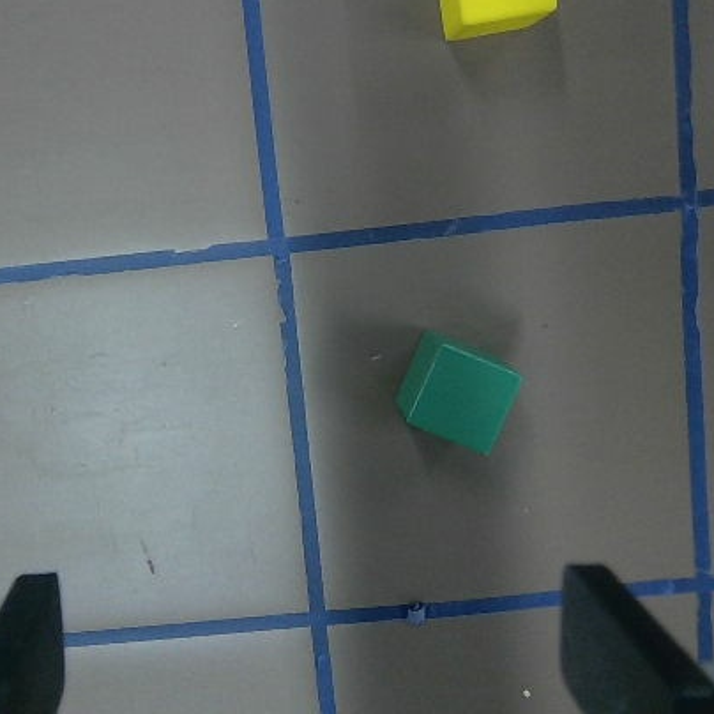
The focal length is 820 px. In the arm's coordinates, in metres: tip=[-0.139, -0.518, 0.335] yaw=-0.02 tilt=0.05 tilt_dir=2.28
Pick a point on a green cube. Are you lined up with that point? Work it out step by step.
Green cube: at (458, 391)
Spot straight below the gripper: (284, 343)
Offset right in the picture: about 0.094 m
Offset up in the picture: about -0.020 m
Picture right, in the arm's axes = (cos(yaw), sin(yaw)) = (cos(-0.02), sin(-0.02)) = (1.000, -0.020)
Picture up, in the arm's axes = (-sin(yaw), cos(yaw)) = (0.020, 1.000)
Move = offset right * picture right + offset up * picture up = 0.094 * (1.000, -0.020) + (-0.020) * (0.020, 1.000) = (0.094, -0.022) m
Goal = tip + move = (-0.139, -0.518) + (0.094, -0.022) = (-0.045, -0.540) m
Distance to move = sqrt(0.094^2 + (-0.022)^2) = 0.097 m
Lined up (within 0.02 m)? 0.097 >= 0.02, so no
